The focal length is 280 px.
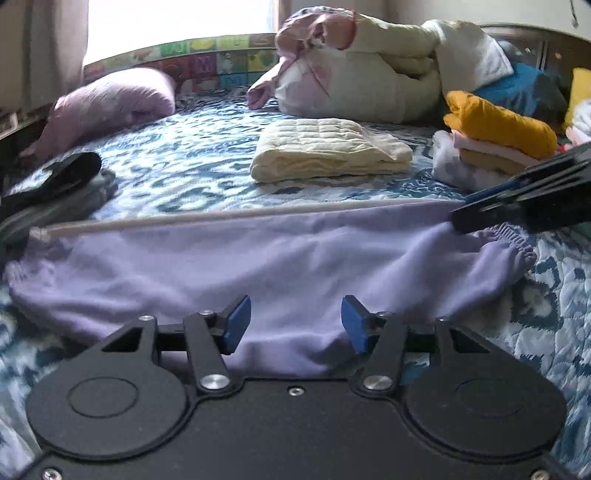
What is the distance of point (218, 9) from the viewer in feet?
4.00

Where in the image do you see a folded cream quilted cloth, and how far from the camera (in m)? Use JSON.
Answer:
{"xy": [325, 147], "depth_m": 0.403}

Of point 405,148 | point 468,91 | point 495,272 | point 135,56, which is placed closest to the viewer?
point 495,272

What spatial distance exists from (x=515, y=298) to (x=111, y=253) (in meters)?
0.39

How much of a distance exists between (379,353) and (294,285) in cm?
13.6

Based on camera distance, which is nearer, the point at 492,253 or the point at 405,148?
the point at 492,253

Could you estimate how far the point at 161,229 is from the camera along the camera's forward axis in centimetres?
25.9

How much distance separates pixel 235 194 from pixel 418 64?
0.78 meters

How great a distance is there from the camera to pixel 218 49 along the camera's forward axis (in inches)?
51.03

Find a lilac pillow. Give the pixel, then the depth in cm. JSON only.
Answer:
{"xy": [107, 107], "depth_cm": 82.5}

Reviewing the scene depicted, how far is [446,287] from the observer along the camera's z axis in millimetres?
195

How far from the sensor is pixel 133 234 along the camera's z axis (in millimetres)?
250

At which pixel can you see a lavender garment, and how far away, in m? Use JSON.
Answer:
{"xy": [258, 266], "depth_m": 0.221}

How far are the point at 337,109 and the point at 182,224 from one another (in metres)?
0.73

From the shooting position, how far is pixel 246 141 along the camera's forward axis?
1.973ft

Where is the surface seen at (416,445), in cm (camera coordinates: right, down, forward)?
(2.4, 4.1, 3.9)

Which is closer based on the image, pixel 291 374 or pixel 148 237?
pixel 291 374

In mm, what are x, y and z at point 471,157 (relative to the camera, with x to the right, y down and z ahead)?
(280, -128, 362)

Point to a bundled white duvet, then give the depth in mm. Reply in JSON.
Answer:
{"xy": [376, 70], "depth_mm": 688}

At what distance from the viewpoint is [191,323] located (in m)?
0.09

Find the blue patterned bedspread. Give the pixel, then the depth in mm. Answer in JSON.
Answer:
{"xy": [192, 162], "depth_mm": 481}

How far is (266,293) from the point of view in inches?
7.84
